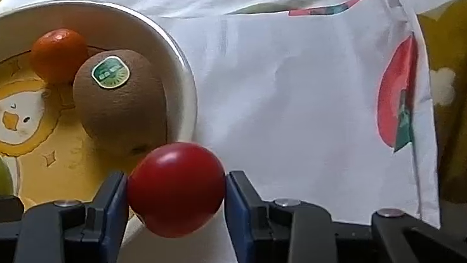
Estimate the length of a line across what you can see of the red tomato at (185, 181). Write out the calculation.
Real size ≈ 2.9 cm
Opposite edges: (141, 219), (215, 156)
Size in pixels = √((215 - 141)² + (219 - 156)²) = 97 px
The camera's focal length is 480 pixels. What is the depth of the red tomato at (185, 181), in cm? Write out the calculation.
Depth = focal length · real size / size in pixels = 480 · 2.9 / 97 = 14.4 cm
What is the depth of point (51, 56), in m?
0.291
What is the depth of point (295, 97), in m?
0.278
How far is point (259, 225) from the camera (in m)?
0.104
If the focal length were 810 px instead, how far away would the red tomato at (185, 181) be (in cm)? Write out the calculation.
Depth = focal length · real size / size in pixels = 810 · 2.9 / 97 = 24.2 cm
